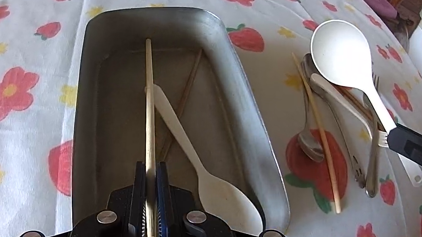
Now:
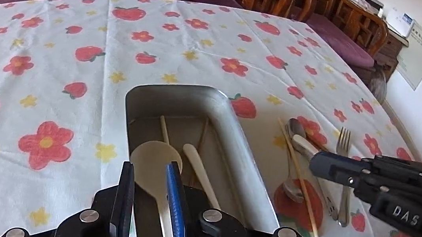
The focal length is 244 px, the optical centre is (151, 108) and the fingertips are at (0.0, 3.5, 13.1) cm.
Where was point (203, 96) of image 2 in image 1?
[191, 21]
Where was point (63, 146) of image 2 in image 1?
[26, 92]
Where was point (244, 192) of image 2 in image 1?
[244, 142]
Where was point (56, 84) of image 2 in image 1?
[29, 28]
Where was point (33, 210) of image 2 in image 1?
out of view
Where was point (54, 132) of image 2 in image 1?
[19, 78]
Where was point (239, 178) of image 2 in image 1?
[238, 124]
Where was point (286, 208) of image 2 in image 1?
[301, 168]
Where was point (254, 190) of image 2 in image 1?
[255, 141]
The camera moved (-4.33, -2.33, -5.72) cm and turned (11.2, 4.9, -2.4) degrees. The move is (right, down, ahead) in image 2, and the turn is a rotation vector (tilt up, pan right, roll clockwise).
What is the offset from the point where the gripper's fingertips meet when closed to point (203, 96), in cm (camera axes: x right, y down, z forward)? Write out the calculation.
In image 1: (191, 21)
Lens distortion: small
Corrected for the turn = (191, 21) rotated by (-11.2, -4.9, 2.4) degrees = (171, 74)
Shift in x = 171 - 203 = -32 px
Pixels from centre = 171 - 151 = 20 px
Depth = (focal length * move right - pixels from centre * move ahead) / shift = (244 * (-4.33) - 20 * (-5.72)) / (-32) = (-1056.52 - (-114.4)) / (-32) = -942.12 / (-32) = 29.4 cm
Right of the camera ~ 6.5 cm
Down from the camera ~ -1.5 cm
From the fingertips = (right, down, depth) - fingertips = (6.5, -1.5, 29.4) - (0.0, 3.5, 13.1) = (6.5, -5.0, 16.3) cm
Would closing now pinch that exact spot? no
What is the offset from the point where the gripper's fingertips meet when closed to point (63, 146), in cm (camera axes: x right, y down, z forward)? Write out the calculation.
In image 1: (26, 92)
Lens distortion: too large to triangulate
Depth ~ 27.1 cm
Right of the camera ~ -10.3 cm
Down from the camera ~ 4.4 cm
From the fingertips = (right, down, depth) - fingertips = (-10.3, 4.4, 27.1) - (0.0, 3.5, 13.1) = (-10.3, 0.9, 14.0) cm
Would closing now pinch that exact spot? no
